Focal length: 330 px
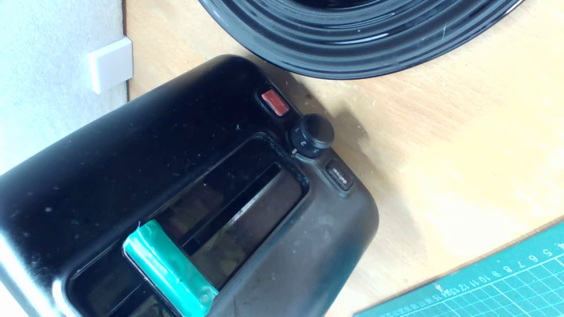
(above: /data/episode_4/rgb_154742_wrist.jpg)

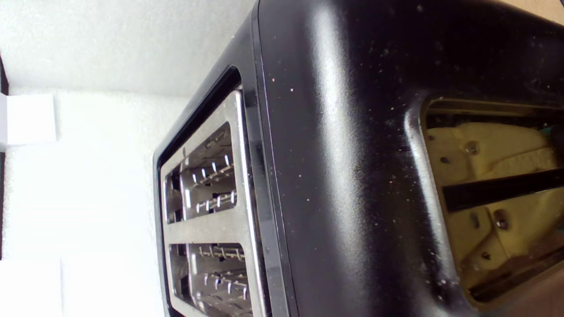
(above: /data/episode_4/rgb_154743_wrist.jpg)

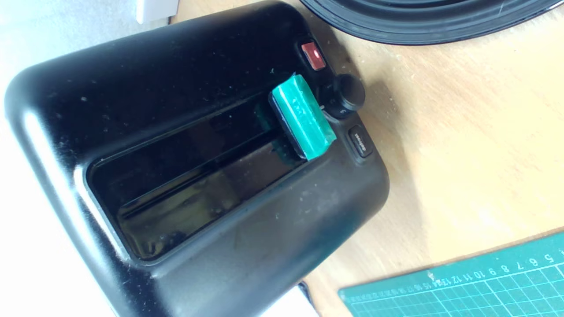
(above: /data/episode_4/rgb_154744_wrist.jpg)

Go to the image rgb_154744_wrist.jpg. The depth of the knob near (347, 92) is 0.268 meters.
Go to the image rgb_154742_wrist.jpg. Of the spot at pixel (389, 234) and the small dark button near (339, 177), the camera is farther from the spot at pixel (389, 234).
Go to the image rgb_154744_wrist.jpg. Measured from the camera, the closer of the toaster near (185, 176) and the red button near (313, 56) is the toaster.
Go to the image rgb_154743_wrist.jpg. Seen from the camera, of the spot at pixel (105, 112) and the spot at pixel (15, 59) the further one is the spot at pixel (105, 112).
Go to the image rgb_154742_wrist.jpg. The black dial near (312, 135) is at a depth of 0.266 meters.
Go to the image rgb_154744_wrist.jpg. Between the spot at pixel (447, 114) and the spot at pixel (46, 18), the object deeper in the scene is the spot at pixel (46, 18).
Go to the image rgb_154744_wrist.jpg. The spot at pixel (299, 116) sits 0.237 meters from the camera.
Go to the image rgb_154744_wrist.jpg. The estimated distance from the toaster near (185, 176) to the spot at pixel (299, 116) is 0.092 meters.
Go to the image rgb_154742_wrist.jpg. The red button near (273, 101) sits 0.285 meters from the camera.
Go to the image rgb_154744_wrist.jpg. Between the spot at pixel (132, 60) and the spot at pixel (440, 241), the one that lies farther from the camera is the spot at pixel (440, 241).
